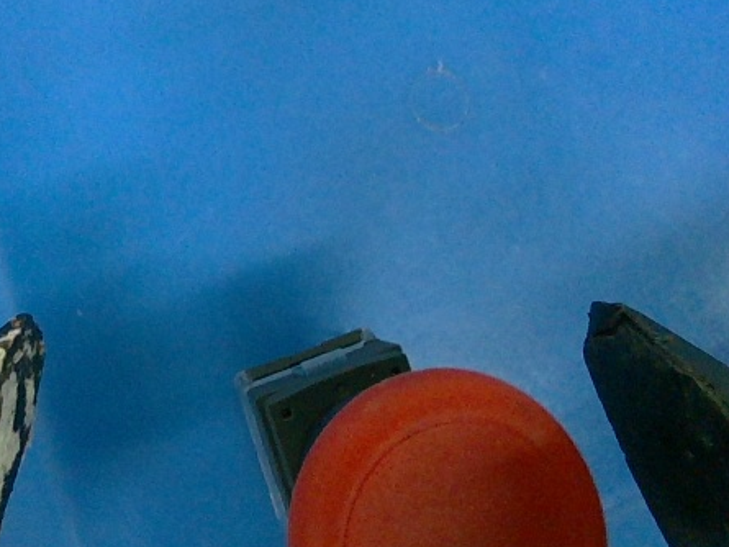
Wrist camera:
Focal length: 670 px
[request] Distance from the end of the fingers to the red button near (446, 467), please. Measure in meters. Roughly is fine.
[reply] 0.03 m
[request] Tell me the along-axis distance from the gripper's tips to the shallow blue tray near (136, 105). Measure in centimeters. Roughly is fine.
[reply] 7 cm
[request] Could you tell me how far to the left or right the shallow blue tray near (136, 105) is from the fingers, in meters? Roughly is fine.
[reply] 0.04 m to the left
